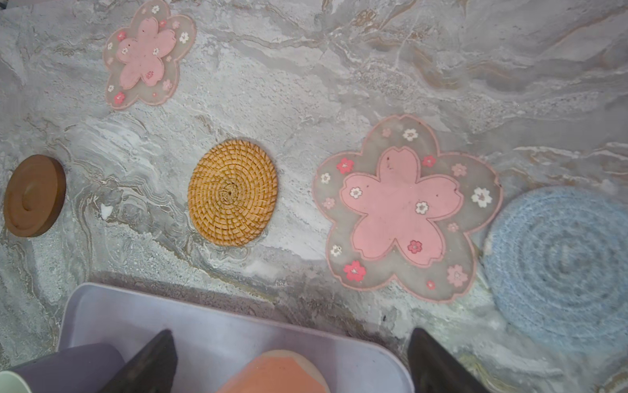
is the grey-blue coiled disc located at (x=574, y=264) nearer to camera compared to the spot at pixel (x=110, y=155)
yes

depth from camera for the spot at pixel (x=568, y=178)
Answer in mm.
Roughly 228 millimeters from the viewpoint.

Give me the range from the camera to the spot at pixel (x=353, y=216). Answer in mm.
Close to 253 millimeters.

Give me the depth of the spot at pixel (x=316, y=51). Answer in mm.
The camera is 288 millimeters from the spot at pixel (x=316, y=51).

